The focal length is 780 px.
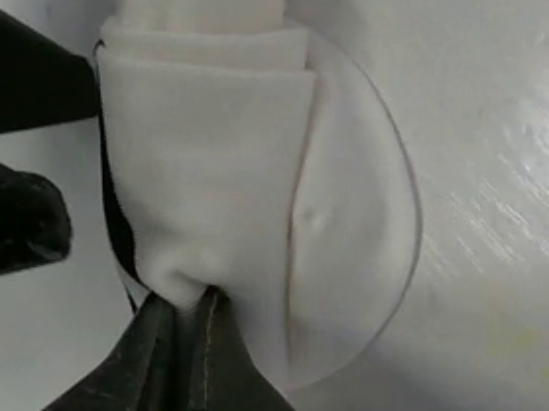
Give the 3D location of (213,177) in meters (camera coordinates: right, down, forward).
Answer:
(-0.011, -0.005, 0.133)

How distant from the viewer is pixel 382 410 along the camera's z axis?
14.4cm

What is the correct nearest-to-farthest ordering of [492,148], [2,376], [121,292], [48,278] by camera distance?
[492,148] < [121,292] < [48,278] < [2,376]

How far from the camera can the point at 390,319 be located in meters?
0.14

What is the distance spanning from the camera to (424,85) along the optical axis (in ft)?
0.42

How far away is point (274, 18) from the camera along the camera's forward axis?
135 millimetres

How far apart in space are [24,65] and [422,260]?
0.323 feet

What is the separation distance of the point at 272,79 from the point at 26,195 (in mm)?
45

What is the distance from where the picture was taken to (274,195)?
0.14 m

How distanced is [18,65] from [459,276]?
0.11 m

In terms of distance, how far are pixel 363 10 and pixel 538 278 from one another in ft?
0.17

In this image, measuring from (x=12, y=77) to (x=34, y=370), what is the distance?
11.1 cm

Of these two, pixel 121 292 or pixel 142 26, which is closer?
pixel 142 26

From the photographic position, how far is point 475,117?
12.3 centimetres

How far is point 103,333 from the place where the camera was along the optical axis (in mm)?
210

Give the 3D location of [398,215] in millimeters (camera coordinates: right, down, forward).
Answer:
(21, 2, 135)

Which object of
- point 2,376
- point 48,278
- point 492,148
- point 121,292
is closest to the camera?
point 492,148

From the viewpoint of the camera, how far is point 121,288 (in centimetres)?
20.0

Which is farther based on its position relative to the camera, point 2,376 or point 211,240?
point 2,376

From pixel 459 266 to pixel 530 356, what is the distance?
0.058 feet

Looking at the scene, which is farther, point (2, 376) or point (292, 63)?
point (2, 376)

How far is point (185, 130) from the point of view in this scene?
13.0 cm

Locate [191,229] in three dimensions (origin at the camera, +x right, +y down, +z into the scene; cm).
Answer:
(-1.4, 0.4, 13.3)
